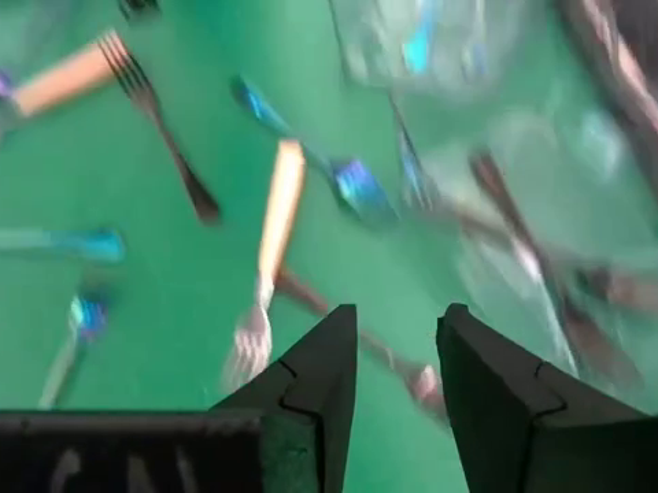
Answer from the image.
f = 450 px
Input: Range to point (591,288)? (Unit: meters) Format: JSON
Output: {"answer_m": 0.329}
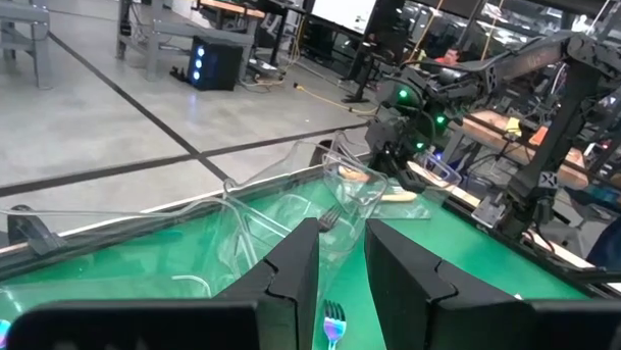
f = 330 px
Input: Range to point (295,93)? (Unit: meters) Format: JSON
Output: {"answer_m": 4.113}
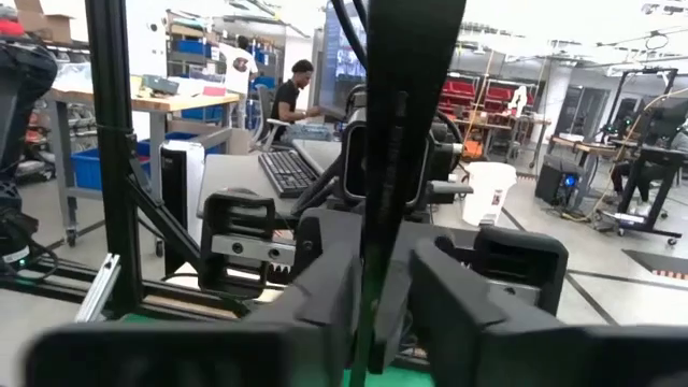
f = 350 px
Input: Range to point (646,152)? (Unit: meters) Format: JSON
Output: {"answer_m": 3.471}
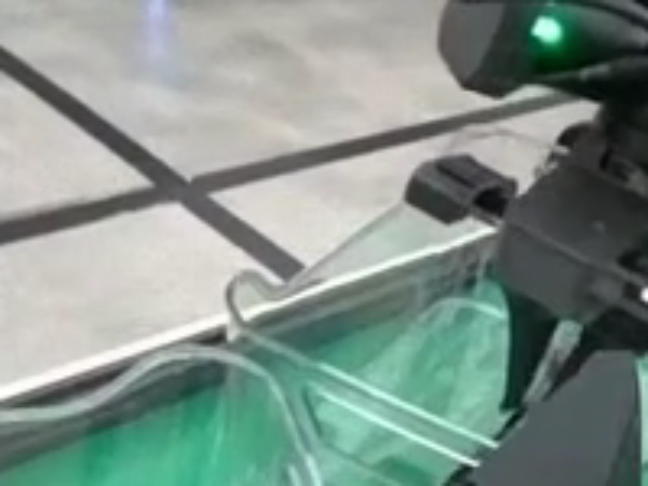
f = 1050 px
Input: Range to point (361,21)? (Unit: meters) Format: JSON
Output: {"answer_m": 3.361}
